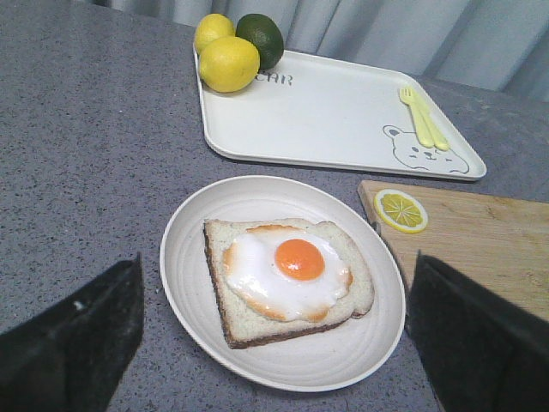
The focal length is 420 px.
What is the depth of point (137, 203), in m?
0.37
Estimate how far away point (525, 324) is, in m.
0.07
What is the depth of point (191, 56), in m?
0.59
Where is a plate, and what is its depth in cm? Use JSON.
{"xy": [332, 360], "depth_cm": 30.7}
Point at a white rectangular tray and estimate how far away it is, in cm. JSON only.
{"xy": [315, 111], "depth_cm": 57.5}
